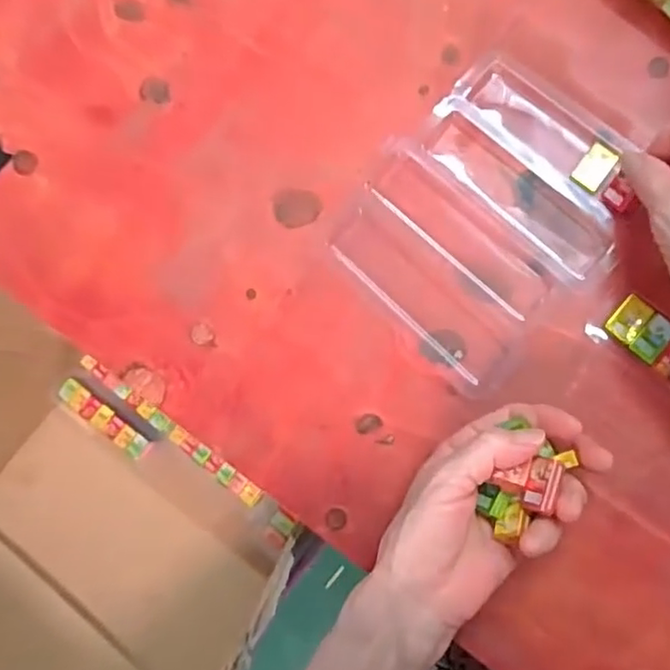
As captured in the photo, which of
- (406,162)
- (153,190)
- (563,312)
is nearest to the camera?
(563,312)

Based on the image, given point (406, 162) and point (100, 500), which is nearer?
point (406, 162)

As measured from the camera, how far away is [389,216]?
0.371 metres

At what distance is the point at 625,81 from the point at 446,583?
30.3cm

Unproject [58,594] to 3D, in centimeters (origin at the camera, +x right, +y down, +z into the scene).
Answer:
(-31.7, 30.9, 80.2)

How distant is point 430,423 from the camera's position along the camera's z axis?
0.353m

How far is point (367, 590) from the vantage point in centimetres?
29.3

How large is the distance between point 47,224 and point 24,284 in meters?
0.040

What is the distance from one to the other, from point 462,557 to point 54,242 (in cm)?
30.4

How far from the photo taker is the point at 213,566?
2.600 feet

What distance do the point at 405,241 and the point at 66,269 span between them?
0.675 ft

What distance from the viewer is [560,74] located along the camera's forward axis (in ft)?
1.186

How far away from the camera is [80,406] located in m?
0.769

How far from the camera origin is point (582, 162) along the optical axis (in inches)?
13.64

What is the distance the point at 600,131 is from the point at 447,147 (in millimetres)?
90

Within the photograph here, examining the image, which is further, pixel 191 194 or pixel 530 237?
pixel 191 194

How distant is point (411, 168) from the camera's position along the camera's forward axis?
37.3cm

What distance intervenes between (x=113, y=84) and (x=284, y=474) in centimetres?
26.9

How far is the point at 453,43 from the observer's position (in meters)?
0.382

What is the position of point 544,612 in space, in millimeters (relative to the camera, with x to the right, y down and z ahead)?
(119, 154, 331)

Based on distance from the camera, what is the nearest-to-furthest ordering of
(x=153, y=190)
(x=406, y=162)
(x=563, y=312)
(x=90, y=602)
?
(x=563, y=312)
(x=406, y=162)
(x=153, y=190)
(x=90, y=602)

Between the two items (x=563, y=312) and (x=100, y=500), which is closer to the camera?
(x=563, y=312)

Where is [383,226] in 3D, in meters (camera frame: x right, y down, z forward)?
(0.033, -0.065, 0.371)
